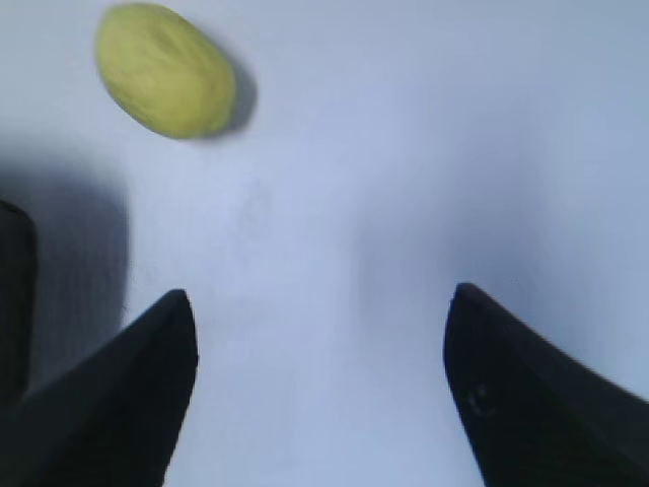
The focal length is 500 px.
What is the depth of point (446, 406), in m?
0.313
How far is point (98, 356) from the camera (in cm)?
8.8
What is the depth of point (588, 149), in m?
0.297
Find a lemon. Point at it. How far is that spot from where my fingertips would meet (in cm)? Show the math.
Where the fingertips would meet: pixel (321, 329), depth ≈ 12.1 cm
Lemon: pixel (167, 69), depth ≈ 23.4 cm
Forward = object depth - fingertip depth = 23.4 - 12.1 = 11.3 cm
Right of the fingertips ≈ -7.3 cm
Down from the fingertips ≈ -9.8 cm
Distance = √(forward² + right² + down²) = √(11.3² + (-7.3)² + (-9.8)²) = 16.6 cm
